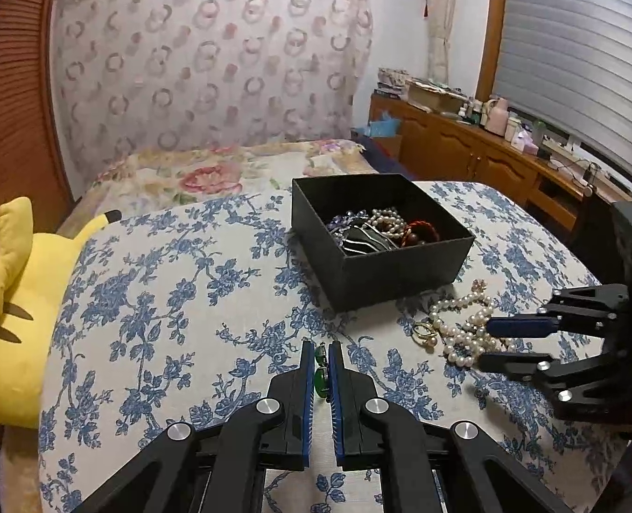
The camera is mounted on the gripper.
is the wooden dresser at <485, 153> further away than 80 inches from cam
no
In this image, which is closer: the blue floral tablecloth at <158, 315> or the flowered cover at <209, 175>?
the blue floral tablecloth
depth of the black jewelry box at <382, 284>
8.5 inches
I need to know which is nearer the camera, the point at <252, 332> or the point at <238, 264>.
the point at <252, 332>
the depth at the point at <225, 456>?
2.2 inches
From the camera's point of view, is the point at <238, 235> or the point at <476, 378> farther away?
the point at <238, 235>
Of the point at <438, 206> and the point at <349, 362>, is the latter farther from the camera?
no
